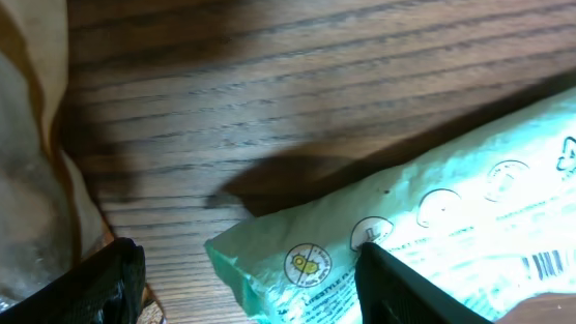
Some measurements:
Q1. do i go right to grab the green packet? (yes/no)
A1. Yes

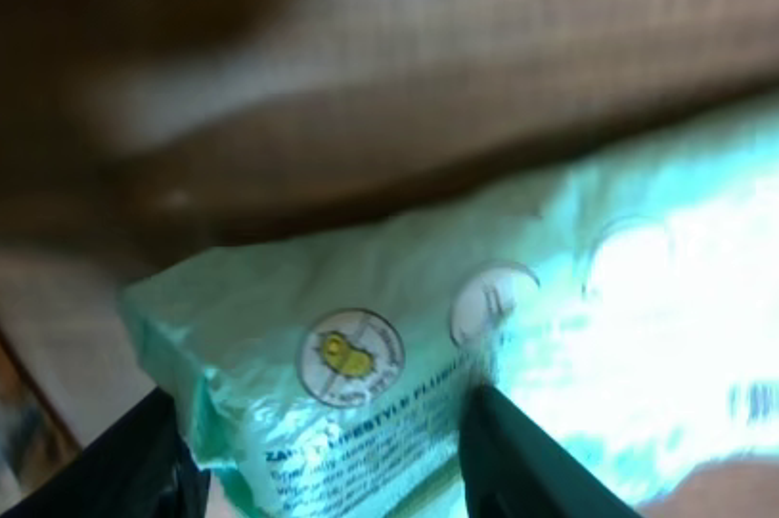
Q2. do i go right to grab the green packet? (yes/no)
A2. Yes

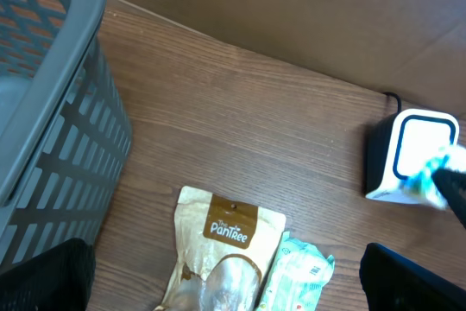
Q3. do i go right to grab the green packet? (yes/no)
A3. Yes

